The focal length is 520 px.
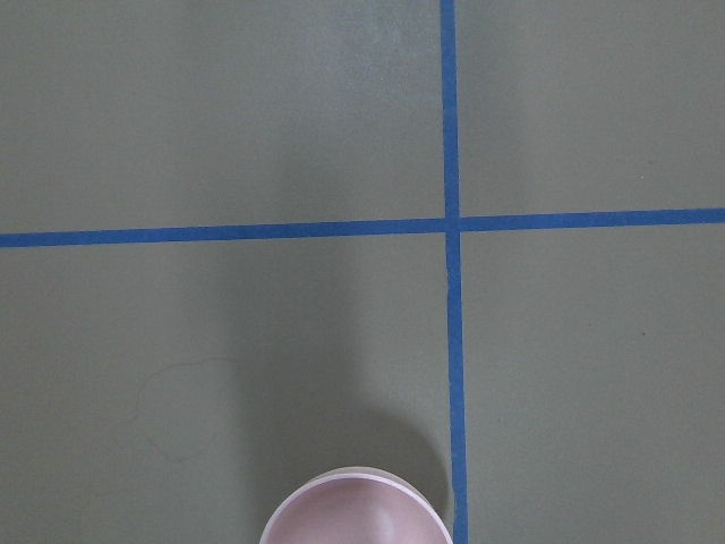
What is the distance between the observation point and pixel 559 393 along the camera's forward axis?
1.176 ft

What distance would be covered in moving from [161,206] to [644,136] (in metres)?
0.341

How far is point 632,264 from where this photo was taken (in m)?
0.355

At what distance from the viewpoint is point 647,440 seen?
354 mm

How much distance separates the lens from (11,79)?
38.7 cm

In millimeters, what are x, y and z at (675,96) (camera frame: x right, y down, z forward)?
(212, -117, 353)

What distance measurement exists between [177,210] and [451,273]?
0.662ft

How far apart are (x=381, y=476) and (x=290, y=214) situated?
0.605ft

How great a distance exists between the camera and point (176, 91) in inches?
14.89

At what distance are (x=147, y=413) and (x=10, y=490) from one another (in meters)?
0.122

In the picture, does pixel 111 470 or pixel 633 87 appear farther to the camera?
pixel 111 470

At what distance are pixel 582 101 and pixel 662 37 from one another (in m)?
0.068

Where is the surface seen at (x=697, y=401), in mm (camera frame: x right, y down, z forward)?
(226, 89, 352)

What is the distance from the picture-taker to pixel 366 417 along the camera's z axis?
368 mm

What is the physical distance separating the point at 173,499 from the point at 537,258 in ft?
1.019

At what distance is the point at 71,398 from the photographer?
1.258 feet

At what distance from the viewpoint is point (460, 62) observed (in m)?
0.364

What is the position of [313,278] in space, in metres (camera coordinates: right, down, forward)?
(-0.035, 0.006, 0.371)

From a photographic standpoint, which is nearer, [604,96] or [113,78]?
[604,96]

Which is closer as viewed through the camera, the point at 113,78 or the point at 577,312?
the point at 577,312

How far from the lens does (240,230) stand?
0.375m
